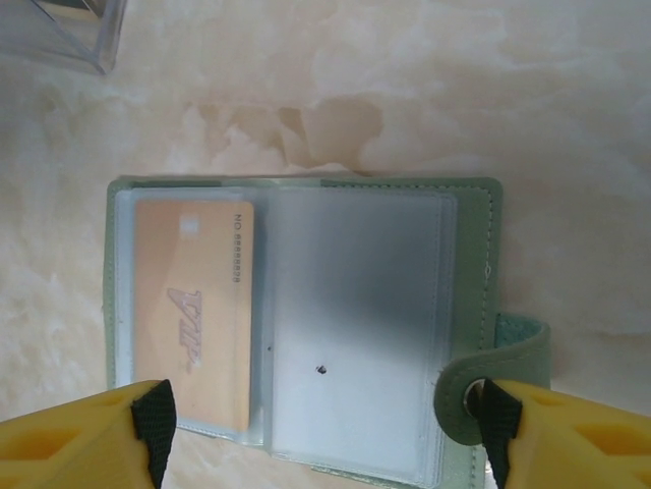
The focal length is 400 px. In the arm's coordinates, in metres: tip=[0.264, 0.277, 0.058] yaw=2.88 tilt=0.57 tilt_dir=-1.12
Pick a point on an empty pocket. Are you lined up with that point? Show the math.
Empty pocket: at (356, 307)
Going straight down, the gripper lands at: (374, 354)
Gap right in the image: about -0.006 m
Gap up in the image: about 0.015 m
Image right, in the arm's axes = (cos(yaw), sin(yaw)) = (cos(2.88), sin(2.88)) = (-0.966, 0.259)
Image up, in the arm's axes = (-sin(yaw), cos(yaw)) = (-0.259, -0.966)
Move = gap right * image right + gap up * image up = -0.006 * (-0.966, 0.259) + 0.015 * (-0.259, -0.966) = (0.002, -0.016) m
Target = tip + move = (0.264, 0.277) + (0.002, -0.016) = (0.266, 0.261) m
Length of the move = sqrt(0.002^2 + (-0.016)^2) = 0.016 m
Lined up (within 0.02 m)? 0.016 < 0.02, so yes
